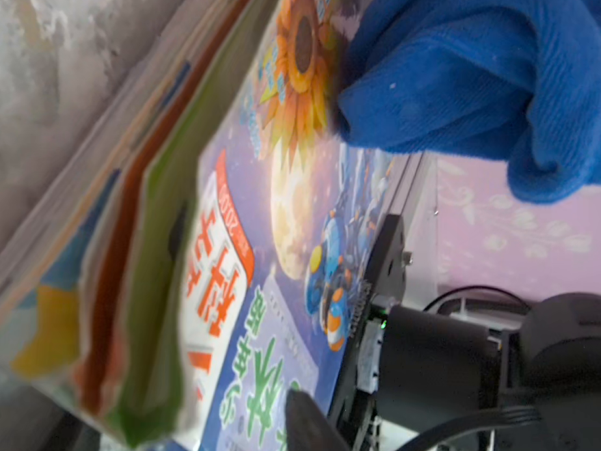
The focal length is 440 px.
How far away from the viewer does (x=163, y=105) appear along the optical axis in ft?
0.261

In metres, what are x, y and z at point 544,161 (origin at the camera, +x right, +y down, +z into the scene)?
(0.074, -0.020, 0.160)

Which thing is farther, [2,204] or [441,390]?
[441,390]

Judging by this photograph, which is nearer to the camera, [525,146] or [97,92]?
[97,92]

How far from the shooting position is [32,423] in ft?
0.267

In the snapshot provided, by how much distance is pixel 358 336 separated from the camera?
269mm

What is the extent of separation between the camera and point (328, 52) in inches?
7.04

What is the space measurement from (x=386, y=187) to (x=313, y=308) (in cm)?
14.9

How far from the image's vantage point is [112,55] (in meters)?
0.087

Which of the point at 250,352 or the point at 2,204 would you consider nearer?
the point at 2,204

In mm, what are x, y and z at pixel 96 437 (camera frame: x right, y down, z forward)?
(-43, 42, 91)

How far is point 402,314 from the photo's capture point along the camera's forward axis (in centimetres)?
28.6

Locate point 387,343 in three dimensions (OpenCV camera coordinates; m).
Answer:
(0.044, 0.059, 0.272)

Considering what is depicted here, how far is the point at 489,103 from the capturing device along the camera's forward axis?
17.1cm

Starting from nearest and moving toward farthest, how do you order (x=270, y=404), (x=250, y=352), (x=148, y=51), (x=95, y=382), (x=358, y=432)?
(x=95, y=382) < (x=148, y=51) < (x=250, y=352) < (x=270, y=404) < (x=358, y=432)

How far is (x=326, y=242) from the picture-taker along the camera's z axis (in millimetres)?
202

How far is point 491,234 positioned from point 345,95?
469mm

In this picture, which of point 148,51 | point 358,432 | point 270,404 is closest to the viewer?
point 148,51

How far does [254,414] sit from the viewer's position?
14.7 centimetres

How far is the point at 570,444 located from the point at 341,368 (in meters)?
0.096

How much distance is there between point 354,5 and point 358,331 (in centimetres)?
16.4

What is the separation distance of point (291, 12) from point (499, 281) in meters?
0.566

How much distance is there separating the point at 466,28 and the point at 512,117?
0.039 metres
